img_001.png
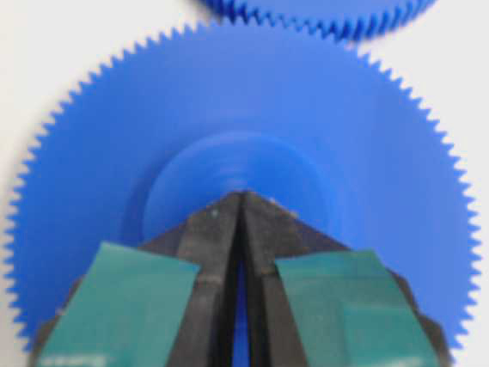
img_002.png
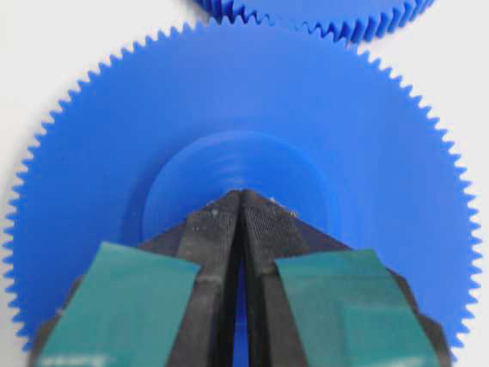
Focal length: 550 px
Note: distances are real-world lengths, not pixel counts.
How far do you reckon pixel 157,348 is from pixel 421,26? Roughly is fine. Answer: 11 centimetres
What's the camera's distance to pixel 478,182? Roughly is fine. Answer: 13 centimetres
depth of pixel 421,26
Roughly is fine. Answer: 14 centimetres
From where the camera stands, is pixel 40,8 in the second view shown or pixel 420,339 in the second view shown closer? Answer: Pixel 420,339 in the second view shown
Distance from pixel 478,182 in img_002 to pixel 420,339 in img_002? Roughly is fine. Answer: 8 centimetres
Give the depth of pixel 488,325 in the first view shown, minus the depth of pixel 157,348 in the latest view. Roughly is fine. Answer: 6 centimetres
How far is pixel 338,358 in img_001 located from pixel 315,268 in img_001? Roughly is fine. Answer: 2 centimetres
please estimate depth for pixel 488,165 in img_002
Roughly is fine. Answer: 13 centimetres
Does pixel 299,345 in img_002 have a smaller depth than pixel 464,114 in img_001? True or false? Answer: True
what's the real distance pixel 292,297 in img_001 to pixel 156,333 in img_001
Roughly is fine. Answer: 2 centimetres
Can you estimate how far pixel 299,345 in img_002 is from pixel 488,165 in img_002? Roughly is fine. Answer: 8 centimetres
